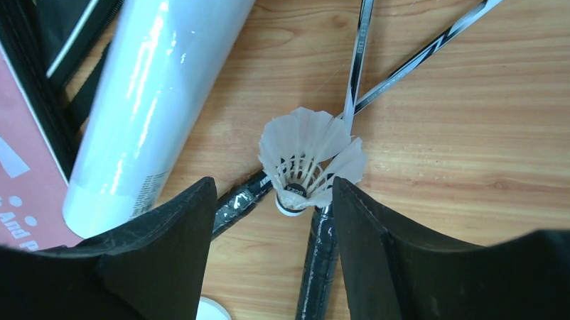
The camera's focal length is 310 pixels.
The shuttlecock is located 47 millimetres from the end effector's fingertips.
